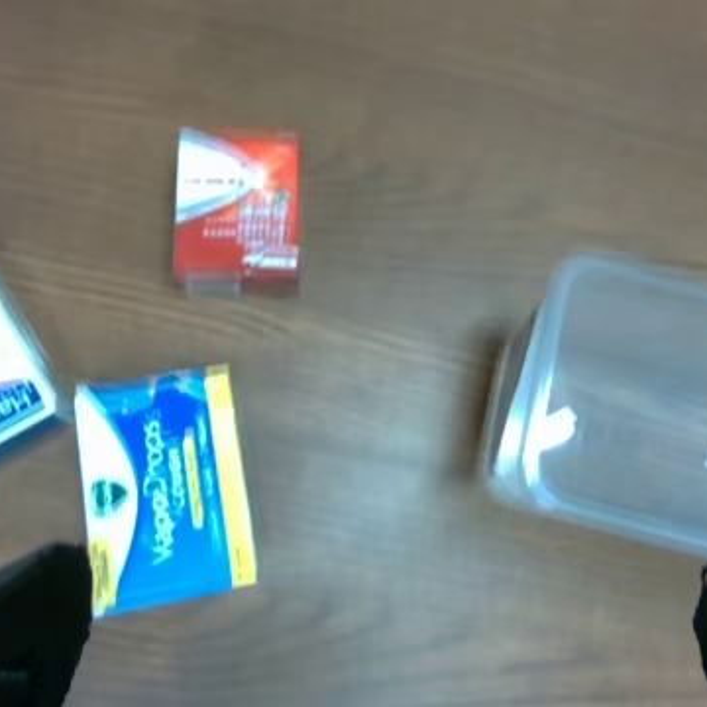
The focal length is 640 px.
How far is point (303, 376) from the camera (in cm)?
38.6
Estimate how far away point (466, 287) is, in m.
0.419
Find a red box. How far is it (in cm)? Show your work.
Location: (238, 197)
Endpoints: (235, 292), (240, 129)
Apparent size = sqrt((240 - 235)**2 + (292 - 129)**2) = 163 px
Physical size ~ 10.1 cm
Distance from the camera = focal length * physical size / apparent size = 640 * 10.1 / 163 = 39.7 cm
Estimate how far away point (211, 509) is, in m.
0.330
